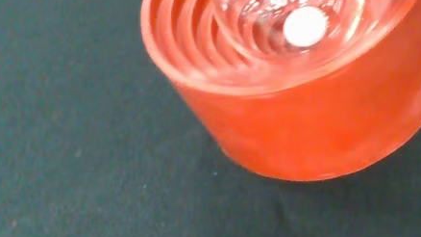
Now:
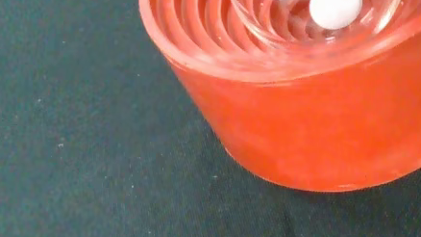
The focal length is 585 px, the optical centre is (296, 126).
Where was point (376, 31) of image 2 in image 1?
[342, 44]
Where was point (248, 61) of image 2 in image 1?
[236, 76]
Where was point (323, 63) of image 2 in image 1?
[298, 76]
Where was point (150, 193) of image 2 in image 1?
[160, 191]
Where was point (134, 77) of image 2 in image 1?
[138, 91]
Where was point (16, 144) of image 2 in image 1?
[38, 155]
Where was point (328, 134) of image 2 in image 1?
[307, 133]
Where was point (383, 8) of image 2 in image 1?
[346, 24]
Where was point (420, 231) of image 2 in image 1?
[388, 208]
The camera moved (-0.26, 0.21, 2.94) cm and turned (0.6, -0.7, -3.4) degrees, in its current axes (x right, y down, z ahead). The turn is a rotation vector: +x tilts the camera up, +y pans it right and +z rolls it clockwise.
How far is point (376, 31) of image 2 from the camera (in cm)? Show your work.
In image 1: (342, 44)
Lens distortion: small
Corrected for the turn = (342, 44) rotated by (-0.6, 0.7, 3.4) degrees = (354, 53)
Shift in x = 354 − 376 = -22 px
Pixels from centre = 354 − 296 = 58 px
Depth = (focal length × move right − pixels from centre × move ahead) ÷ shift = (585 × (-0.26) − 58 × 2.94) ÷ (-22) = (-152.1 − 170.52) ÷ (-22) = -322.62 ÷ (-22) = 14.7 cm
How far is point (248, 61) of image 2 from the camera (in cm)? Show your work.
In image 1: (236, 76)
Lens distortion: small
Corrected for the turn = (236, 76) rotated by (-0.6, 0.7, 3.4) degrees = (246, 79)
Shift in y = 79 − 61 = 18 px
Pixels from centre = 79 − 126 = -47 px
Depth = (focal length × move down − pixels from centre × move ahead) ÷ shift = (585 × 0.21 − (-47) × 2.94) ÷ 18 = (122.85 − (-138.18)) ÷ 18 = 261.03 ÷ 18 = 14.5 cm
